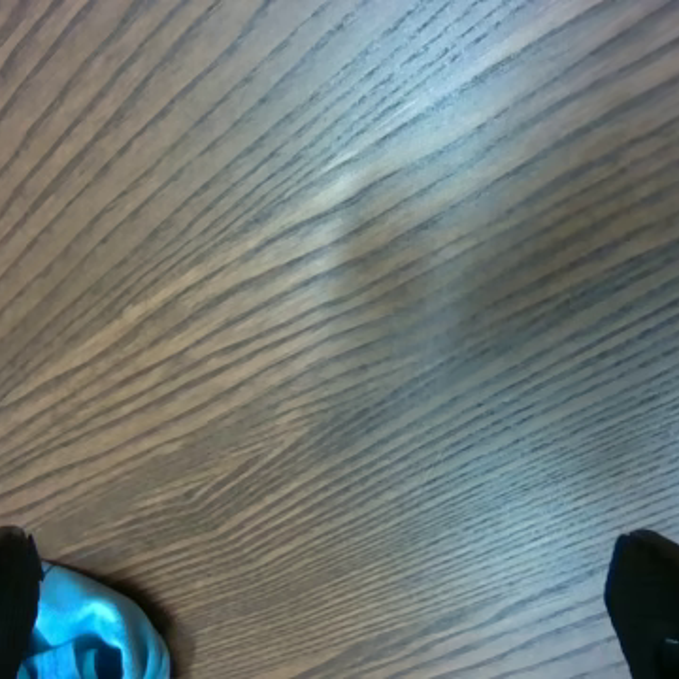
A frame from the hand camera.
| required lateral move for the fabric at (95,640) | left |
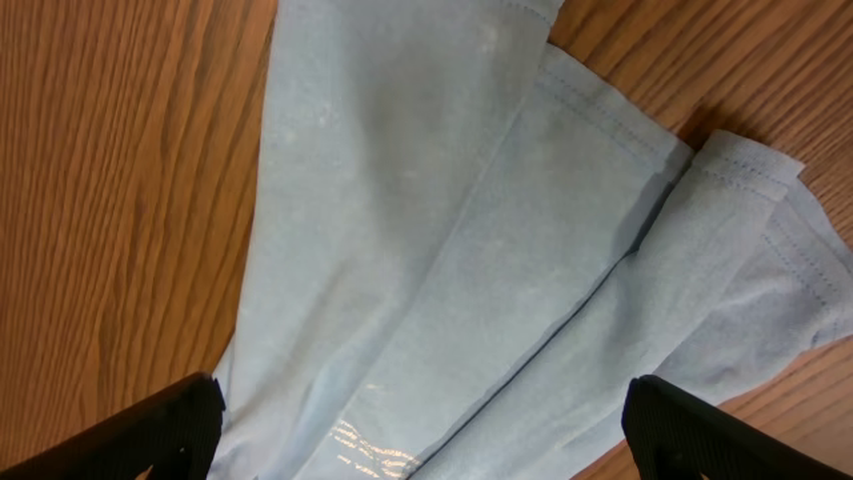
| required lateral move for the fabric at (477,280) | right |
